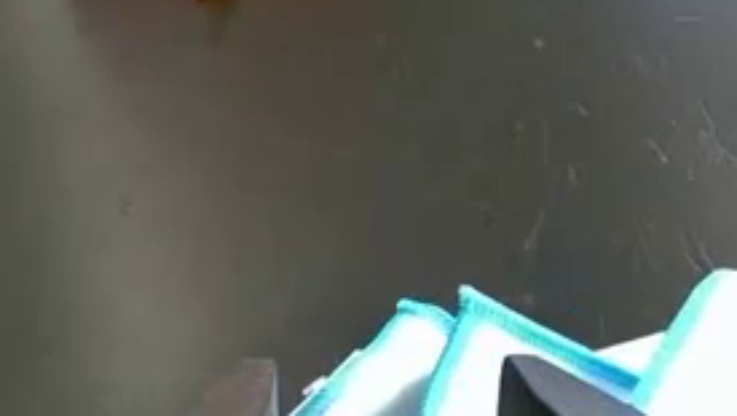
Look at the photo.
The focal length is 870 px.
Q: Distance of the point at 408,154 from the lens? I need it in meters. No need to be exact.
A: 0.35 m
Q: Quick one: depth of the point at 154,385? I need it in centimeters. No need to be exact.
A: 32 cm
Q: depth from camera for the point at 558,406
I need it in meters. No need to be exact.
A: 0.09 m
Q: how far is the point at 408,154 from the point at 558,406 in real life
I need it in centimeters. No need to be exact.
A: 27 cm
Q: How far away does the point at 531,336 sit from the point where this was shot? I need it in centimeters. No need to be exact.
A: 25 cm
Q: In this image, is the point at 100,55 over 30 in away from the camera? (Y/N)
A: N
